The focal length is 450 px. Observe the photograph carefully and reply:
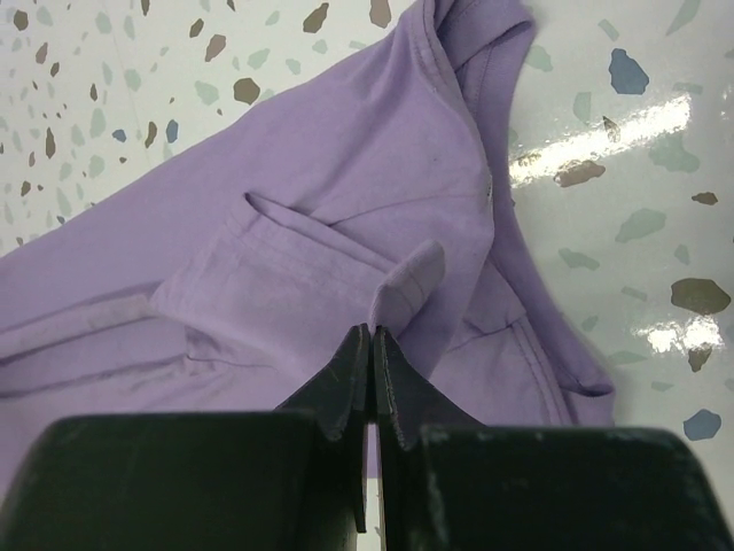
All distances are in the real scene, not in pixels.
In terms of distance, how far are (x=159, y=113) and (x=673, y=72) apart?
0.306m

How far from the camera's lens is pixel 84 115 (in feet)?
1.154

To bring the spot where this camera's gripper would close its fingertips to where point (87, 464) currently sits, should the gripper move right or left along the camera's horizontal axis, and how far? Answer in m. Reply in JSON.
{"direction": "left", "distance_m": 0.019}

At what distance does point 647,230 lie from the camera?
0.195 m

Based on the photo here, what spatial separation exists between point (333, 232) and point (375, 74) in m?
0.088

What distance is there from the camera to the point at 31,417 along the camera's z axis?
438 millimetres

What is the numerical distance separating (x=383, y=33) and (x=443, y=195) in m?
0.091

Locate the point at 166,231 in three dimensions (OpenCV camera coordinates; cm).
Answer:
(-15.0, -3.7, 32.2)

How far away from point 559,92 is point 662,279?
0.095 meters

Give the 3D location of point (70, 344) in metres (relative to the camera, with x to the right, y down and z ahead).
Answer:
(-0.271, 0.055, 0.396)

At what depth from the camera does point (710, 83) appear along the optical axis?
178 millimetres

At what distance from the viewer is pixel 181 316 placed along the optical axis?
0.314 m

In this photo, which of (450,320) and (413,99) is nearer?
(450,320)

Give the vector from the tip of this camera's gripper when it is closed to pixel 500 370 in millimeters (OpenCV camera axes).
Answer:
(63, 26, 75)

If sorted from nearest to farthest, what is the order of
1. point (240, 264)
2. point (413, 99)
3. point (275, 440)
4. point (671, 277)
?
point (275, 440) → point (671, 277) → point (413, 99) → point (240, 264)

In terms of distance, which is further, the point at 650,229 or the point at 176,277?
the point at 176,277

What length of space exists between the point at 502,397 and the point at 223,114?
24.1 cm

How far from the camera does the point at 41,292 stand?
0.398 meters

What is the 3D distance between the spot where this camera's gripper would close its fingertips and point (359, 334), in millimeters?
17

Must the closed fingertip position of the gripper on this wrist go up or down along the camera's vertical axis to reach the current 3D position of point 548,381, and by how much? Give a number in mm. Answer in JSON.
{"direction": "down", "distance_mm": 28}

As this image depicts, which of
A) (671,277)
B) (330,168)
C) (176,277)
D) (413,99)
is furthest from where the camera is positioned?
(176,277)

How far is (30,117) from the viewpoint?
0.384 m

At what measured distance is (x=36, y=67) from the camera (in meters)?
0.370

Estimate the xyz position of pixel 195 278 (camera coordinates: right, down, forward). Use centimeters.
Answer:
(-12.4, -0.3, 30.8)

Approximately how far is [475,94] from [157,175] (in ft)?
0.731

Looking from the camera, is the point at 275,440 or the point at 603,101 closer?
the point at 275,440

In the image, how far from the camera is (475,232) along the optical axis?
22.7 cm
